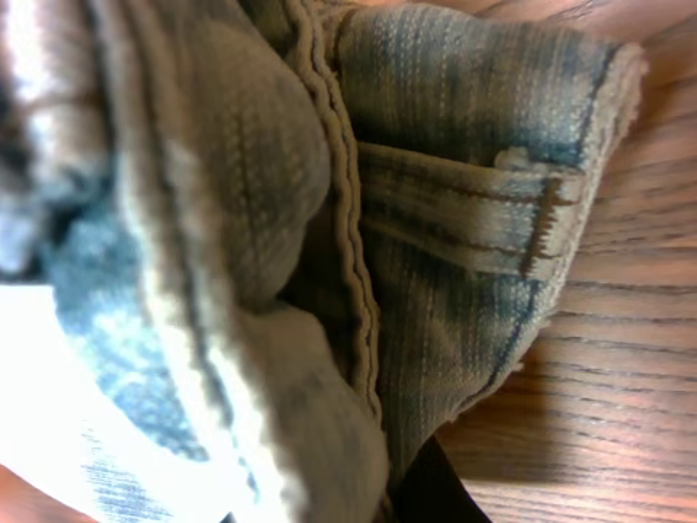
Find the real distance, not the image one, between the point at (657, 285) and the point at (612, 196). roughly 2.6 cm
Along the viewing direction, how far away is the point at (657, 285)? Roughly 11.9 cm from the viewpoint.
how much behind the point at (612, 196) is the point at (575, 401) Estimated 2.7 cm.
